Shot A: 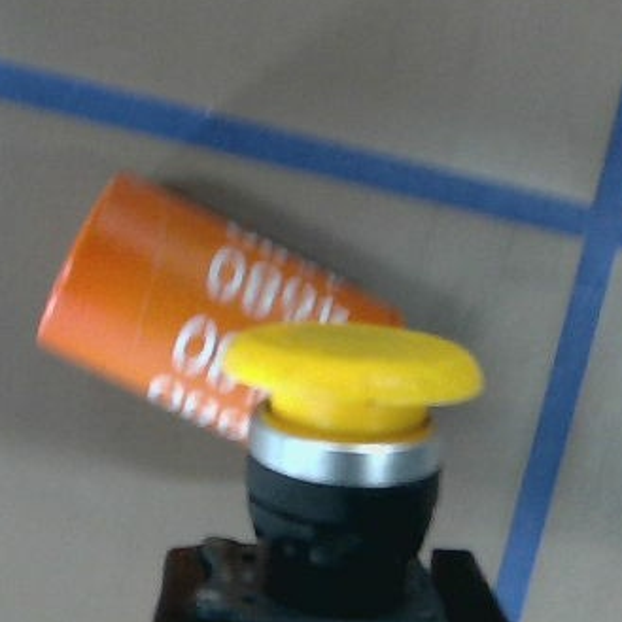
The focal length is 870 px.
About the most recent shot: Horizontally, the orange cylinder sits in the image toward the left.
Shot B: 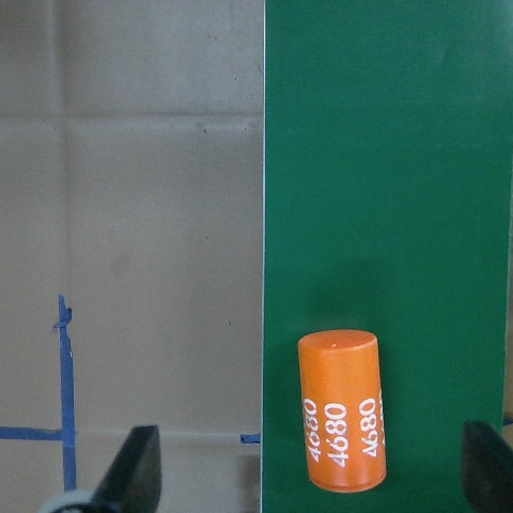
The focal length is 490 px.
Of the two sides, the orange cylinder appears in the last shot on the right.
